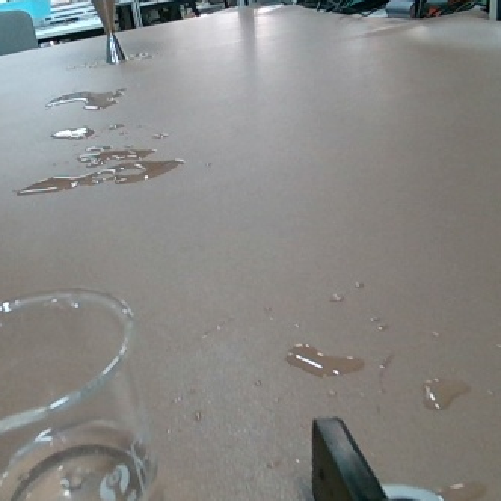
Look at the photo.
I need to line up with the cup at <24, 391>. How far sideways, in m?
Just about 0.030 m left.
